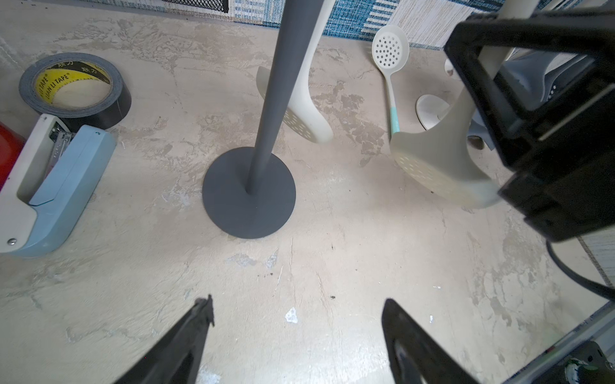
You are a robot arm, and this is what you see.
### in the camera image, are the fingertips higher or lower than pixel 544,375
higher

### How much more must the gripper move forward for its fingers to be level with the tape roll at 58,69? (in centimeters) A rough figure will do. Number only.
26

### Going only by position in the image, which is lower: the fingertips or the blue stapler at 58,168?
the fingertips

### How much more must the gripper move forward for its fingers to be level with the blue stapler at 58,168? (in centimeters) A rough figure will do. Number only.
16

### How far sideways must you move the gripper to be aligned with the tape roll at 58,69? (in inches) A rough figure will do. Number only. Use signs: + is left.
+13

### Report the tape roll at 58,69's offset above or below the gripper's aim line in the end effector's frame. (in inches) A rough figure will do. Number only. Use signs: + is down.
-4

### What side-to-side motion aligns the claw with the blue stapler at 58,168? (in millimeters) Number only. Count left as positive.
+260

